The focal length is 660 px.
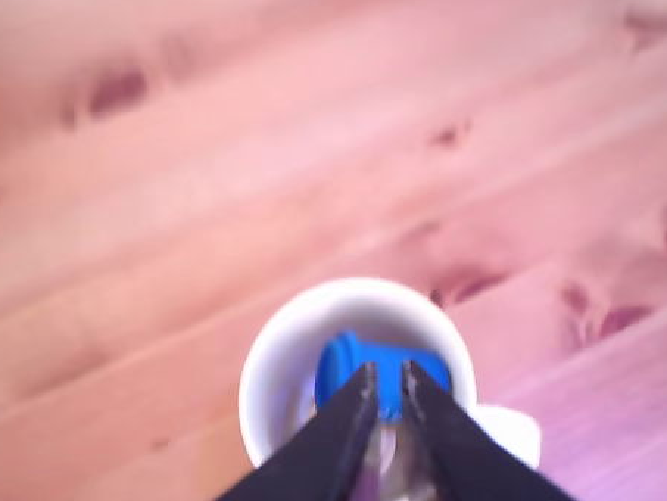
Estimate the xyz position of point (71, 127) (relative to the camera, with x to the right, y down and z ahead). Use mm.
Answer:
(-147, -69, 379)

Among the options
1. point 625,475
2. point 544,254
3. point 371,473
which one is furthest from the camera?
point 544,254

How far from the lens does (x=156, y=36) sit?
1.327 feet

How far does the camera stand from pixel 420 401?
0.352 feet

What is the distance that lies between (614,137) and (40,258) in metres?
0.312

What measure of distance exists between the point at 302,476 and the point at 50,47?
388 millimetres

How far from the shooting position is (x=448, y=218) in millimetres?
346

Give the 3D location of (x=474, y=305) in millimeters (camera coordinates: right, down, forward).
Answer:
(70, 27, 326)

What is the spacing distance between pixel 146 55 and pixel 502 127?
213 millimetres

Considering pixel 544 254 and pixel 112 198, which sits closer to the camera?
pixel 544 254

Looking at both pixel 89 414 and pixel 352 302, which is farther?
pixel 89 414

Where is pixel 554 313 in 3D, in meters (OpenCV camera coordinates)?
(0.108, 0.031, 0.323)

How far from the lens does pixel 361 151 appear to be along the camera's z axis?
36.6 centimetres

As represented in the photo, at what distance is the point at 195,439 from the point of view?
12.01 inches

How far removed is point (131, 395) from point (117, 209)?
10.0cm

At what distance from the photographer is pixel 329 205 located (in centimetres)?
35.2

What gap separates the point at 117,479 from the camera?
11.79 inches

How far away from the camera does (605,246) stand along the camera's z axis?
0.336 metres

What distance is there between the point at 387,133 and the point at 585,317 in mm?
143

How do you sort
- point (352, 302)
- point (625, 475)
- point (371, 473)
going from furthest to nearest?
point (625, 475), point (352, 302), point (371, 473)

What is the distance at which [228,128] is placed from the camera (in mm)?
375

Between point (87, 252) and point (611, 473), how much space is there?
10.70 inches

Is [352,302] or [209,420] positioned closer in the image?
[352,302]
